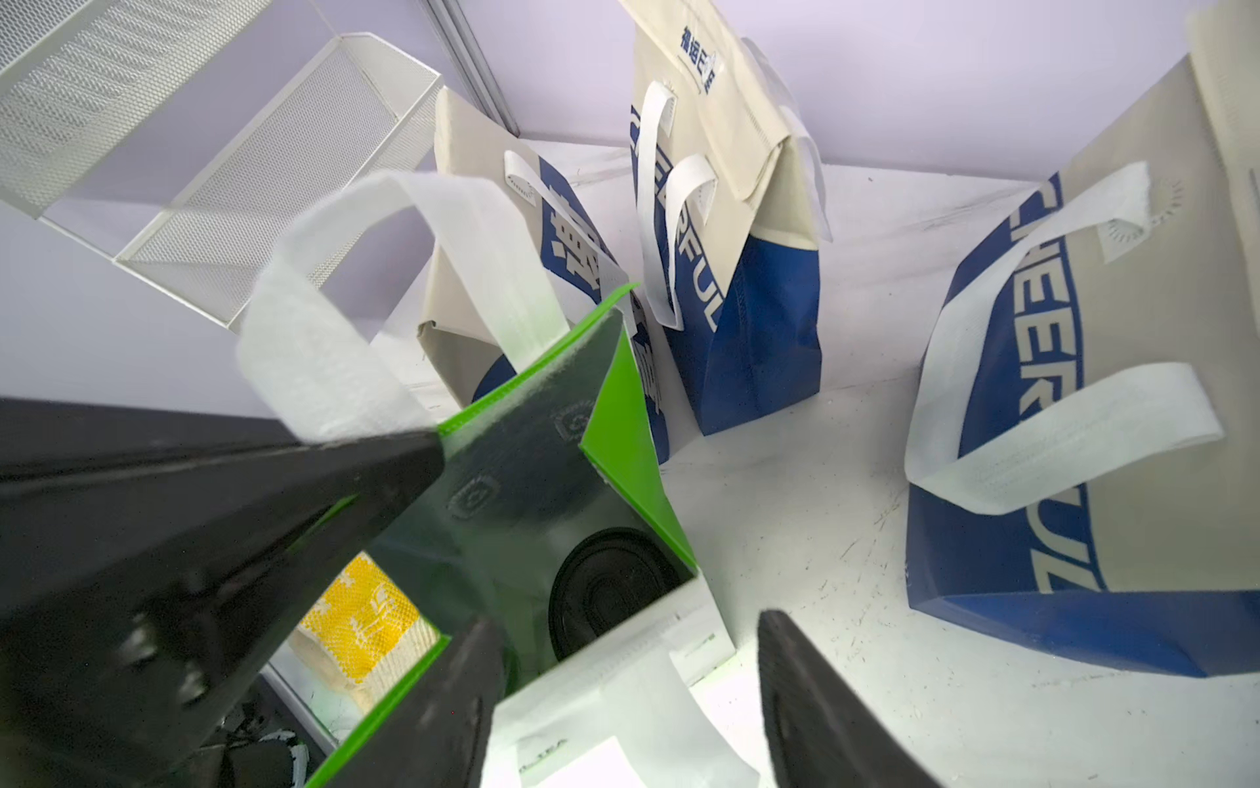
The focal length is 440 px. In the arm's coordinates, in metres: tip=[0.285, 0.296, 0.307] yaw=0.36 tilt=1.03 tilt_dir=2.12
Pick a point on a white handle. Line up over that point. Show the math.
White handle: pixel (1144, 412)
Going straight down, the gripper lands at: (733, 659)
Offset right in the image ≈ 0.153 m
Offset up in the image ≈ 0.061 m
Image right, in the arm's axes = (cos(yaw), sin(yaw)) = (cos(0.36), sin(0.36)) = (0.936, 0.352)
Image up, in the arm's axes = (-sin(yaw), cos(yaw)) = (-0.352, 0.936)
Move = offset right × image right + offset up × image up = 0.153 × (0.936, 0.352) + 0.061 × (-0.352, 0.936) = (0.122, 0.111) m
Goal = tip + move = (0.285, 0.296) + (0.122, 0.111) = (0.407, 0.407) m
Length of the move = √(0.122² + 0.111²) = 0.165 m
Already lined up (within 0.02 m)? 0.165 ≥ 0.02, so no
